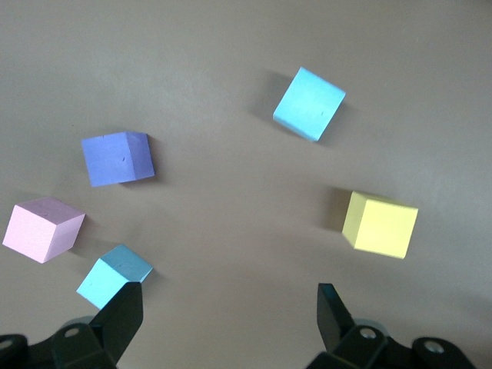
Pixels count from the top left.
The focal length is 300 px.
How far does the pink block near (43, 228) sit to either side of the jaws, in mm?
256 millimeters left

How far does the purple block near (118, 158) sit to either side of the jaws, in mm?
150 millimeters left

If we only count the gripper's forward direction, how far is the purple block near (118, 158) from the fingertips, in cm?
around 20.7 centimeters

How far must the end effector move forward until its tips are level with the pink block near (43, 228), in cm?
around 21.8 centimeters

